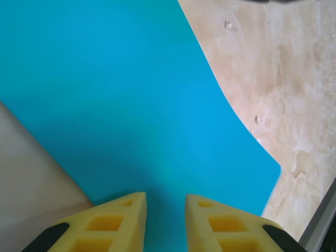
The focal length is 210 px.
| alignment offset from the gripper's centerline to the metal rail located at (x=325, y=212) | 20.7 centimetres right, then 14.4 centimetres down |
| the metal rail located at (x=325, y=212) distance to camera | 26.5 centimetres |
